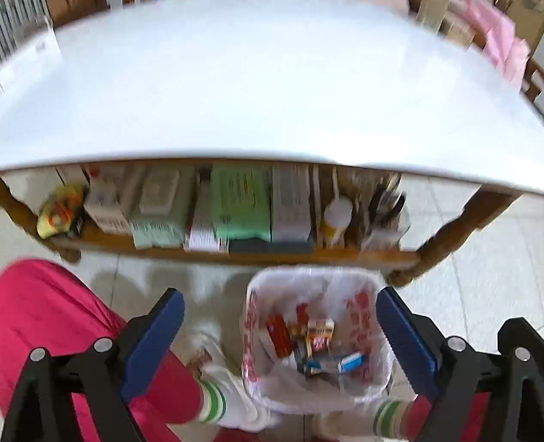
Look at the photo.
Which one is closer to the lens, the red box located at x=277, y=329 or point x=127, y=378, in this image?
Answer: Point x=127, y=378
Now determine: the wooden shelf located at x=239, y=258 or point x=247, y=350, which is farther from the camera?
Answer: The wooden shelf located at x=239, y=258
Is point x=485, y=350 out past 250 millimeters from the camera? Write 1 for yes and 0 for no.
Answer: 1
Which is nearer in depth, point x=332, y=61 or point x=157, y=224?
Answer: Point x=332, y=61
